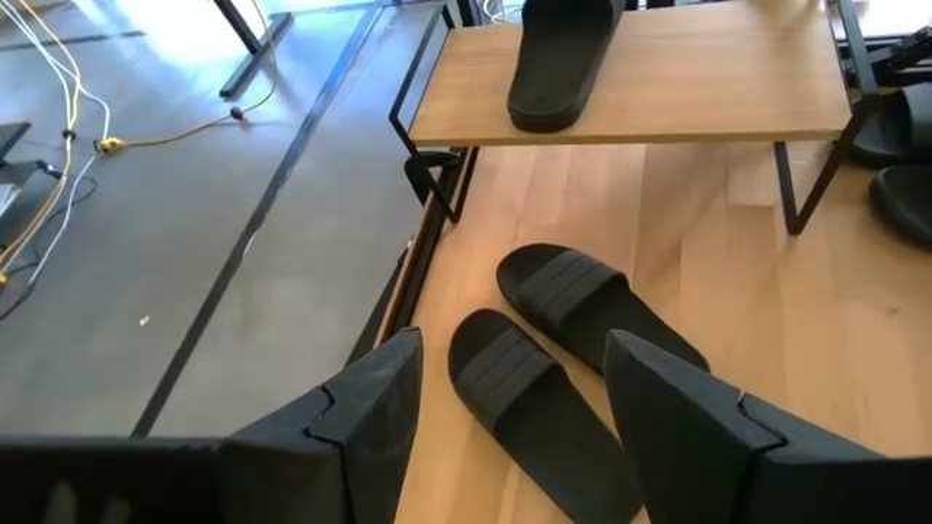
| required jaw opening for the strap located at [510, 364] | 3.3 inches |
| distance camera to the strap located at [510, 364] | 17.4 inches |
